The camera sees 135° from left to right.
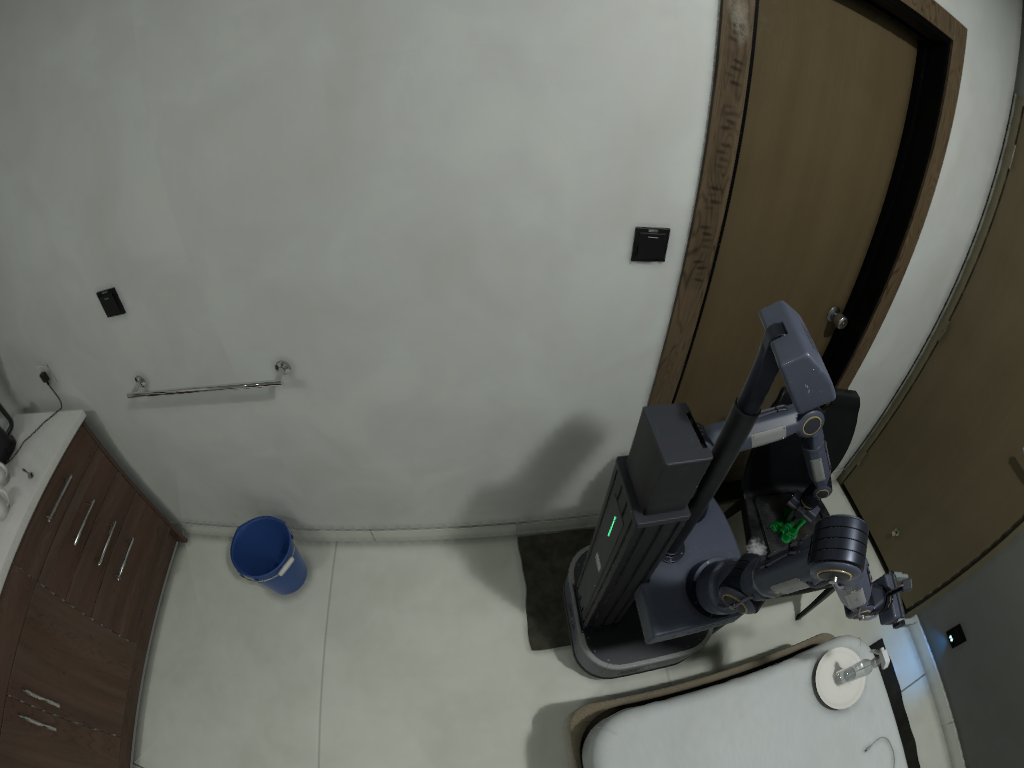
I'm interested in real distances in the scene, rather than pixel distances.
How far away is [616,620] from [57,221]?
6.704 ft

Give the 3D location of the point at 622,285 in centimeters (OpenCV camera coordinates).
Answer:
(27.1, -24.1, 101.9)

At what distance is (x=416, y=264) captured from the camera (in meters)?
0.933

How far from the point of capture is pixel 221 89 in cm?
59.1

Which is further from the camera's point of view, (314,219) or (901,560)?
(901,560)

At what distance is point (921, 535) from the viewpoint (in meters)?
1.244

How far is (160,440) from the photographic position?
4.023 ft

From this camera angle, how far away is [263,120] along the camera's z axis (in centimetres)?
66.0

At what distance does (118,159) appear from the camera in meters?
0.613

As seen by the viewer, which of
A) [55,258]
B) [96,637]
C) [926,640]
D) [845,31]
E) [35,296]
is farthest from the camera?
[926,640]

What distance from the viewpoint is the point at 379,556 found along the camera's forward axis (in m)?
1.673

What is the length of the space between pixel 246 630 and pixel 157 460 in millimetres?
782

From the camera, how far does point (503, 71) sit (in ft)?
2.195

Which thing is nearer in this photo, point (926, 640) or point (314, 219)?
point (314, 219)

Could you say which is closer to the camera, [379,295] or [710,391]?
[379,295]

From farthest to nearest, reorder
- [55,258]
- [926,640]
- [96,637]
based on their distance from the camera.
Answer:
[926,640]
[96,637]
[55,258]

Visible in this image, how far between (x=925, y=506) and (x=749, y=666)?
1.161 metres

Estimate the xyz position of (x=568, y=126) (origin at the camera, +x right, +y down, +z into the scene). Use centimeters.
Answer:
(11.3, -51.3, 75.4)

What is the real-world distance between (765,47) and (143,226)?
157.7 centimetres

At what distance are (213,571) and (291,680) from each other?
0.666 m

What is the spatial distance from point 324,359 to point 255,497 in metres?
0.841

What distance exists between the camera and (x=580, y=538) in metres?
1.738

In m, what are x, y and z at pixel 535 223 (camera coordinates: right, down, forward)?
(0.051, -0.348, 0.895)
